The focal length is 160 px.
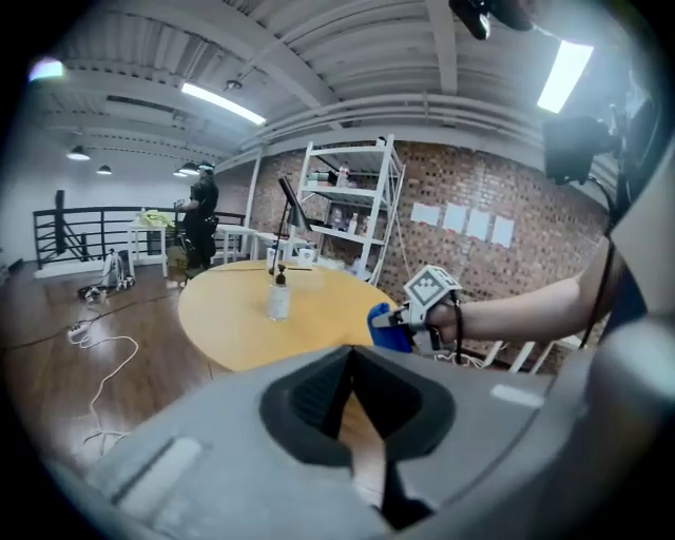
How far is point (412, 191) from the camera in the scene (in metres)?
1.626

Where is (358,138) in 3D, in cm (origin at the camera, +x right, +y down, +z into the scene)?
(18.1, -180.9, 187.2)

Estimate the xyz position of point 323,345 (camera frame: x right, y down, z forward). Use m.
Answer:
(-0.060, 0.214, 0.405)

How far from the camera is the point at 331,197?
186.9 centimetres

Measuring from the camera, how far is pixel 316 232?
2329mm

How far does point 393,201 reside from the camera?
1.696 meters

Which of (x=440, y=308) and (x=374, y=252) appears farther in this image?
(x=374, y=252)

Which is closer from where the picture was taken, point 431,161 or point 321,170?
point 431,161

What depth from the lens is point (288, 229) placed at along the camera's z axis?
2581 mm

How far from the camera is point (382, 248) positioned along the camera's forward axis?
1.835m

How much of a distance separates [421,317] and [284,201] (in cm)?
298.3

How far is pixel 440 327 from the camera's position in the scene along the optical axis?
0.252m

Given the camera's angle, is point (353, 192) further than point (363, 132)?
No

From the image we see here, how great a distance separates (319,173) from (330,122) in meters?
1.078

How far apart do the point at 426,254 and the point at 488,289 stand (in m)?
0.781

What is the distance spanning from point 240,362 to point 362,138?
8.442ft

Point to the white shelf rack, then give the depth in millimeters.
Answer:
(353, 206), 1993 millimeters

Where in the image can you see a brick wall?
[496,264]

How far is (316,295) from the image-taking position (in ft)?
2.289
